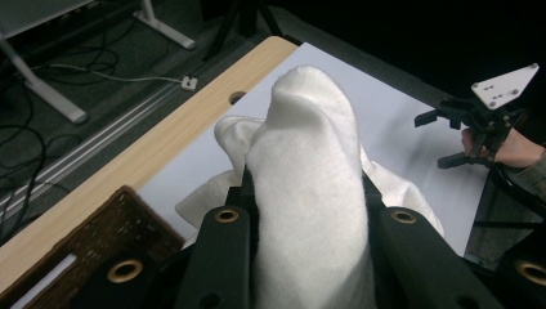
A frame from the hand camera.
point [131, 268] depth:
6.1 cm
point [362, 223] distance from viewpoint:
7.5 cm
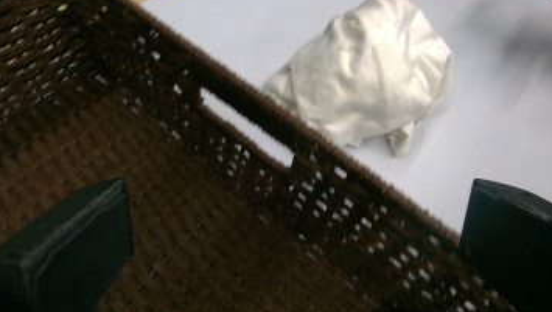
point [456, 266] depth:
16.7 cm
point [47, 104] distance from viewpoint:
29.2 cm
